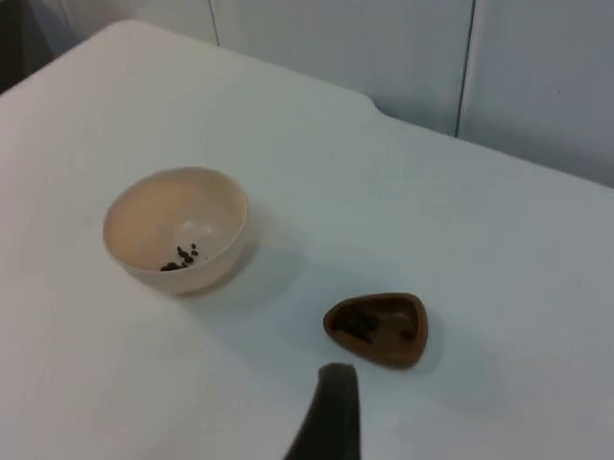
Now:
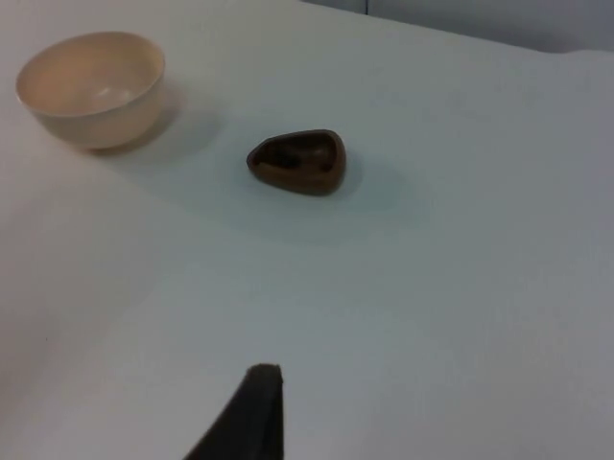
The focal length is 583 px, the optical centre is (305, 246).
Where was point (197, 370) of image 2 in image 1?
out of view
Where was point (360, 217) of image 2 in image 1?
[441, 401]
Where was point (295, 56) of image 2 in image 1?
[378, 185]
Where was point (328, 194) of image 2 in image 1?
[407, 367]
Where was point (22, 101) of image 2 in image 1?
[109, 251]
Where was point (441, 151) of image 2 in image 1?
[532, 322]
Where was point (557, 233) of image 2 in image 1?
out of view
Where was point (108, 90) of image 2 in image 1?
[192, 222]
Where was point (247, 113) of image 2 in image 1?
[326, 254]
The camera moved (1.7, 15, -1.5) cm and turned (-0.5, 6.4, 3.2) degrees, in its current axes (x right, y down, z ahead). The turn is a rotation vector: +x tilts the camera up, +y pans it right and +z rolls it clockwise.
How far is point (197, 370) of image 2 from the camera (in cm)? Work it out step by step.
Match in image 1: out of view, so can't triangulate
Depth by eye ≈ 43.2 cm
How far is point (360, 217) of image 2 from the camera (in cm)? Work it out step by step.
Match in image 1: (441, 401)
Lens distortion: small
With the camera's turn undone = (441, 401) rotated by (0.5, -6.4, -3.2) degrees = (382, 387)
Shift in y = 387 - 217 = 170 px
Pixels from centre = 387 - 246 = 141 px
Depth = (focal length · move down - pixels from centre · move ahead) / shift = (583 · 15 - 141 · (-1.5)) / 170 = (8745 - (-211.5)) / 170 = 8956.5 / 170 = 52.7 cm
